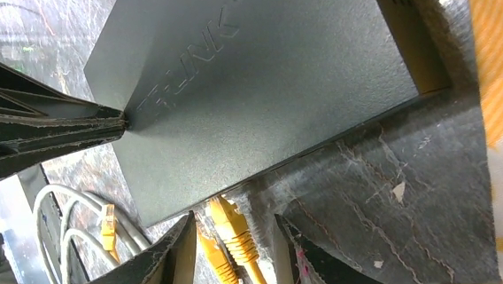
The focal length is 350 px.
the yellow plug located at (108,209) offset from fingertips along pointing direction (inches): 2.2
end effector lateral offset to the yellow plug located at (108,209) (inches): 3.4 left
